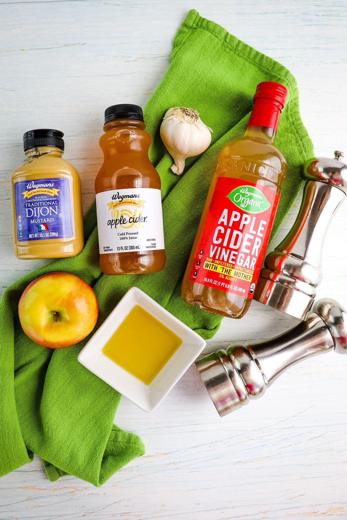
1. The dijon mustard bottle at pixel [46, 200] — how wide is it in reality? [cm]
about 6.7 cm
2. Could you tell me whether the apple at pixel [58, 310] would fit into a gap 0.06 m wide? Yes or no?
no
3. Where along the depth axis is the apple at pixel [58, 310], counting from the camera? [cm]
about 40.3 cm
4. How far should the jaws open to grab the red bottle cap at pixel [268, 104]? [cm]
about 2.7 cm
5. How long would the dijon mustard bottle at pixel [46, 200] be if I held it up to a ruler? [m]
about 0.125 m
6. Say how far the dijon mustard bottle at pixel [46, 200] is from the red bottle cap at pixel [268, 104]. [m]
about 0.226 m
